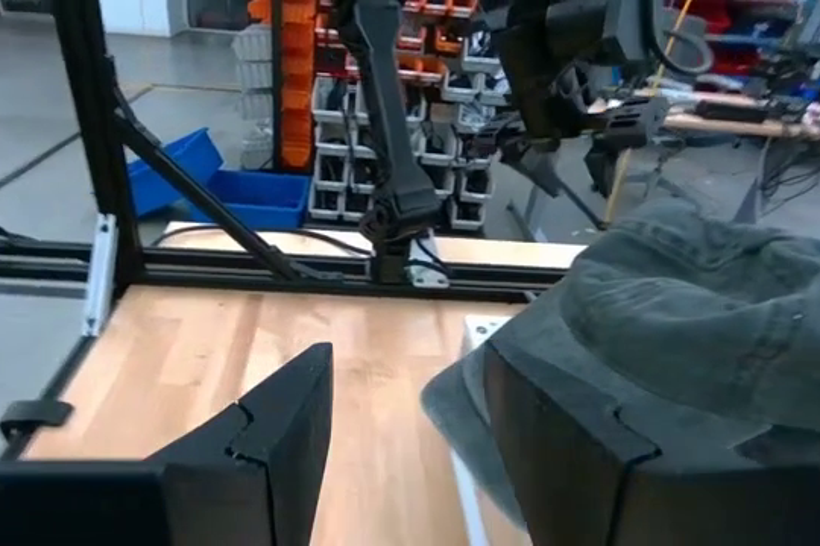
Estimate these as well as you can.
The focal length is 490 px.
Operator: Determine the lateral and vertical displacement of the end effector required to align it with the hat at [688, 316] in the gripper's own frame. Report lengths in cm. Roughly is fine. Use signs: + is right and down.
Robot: (16, 5)
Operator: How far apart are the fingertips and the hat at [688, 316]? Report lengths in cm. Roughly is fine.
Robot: 21
